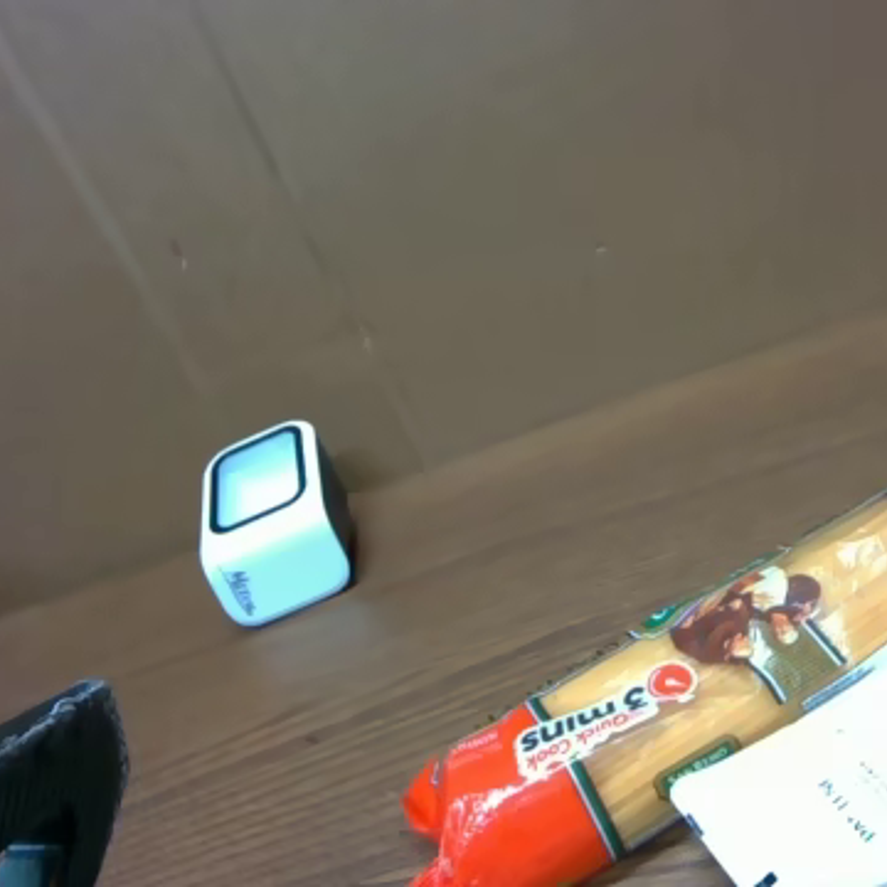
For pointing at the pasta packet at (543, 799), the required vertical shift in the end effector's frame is down.
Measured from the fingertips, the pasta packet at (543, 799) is 0.204 m away.
